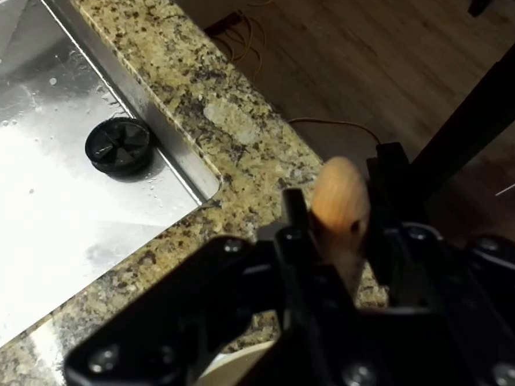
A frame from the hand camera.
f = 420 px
the black drain stopper located at (117, 142) breadth	0.084 m
the black drain stopper located at (117, 142) depth (from camera)	0.557 m
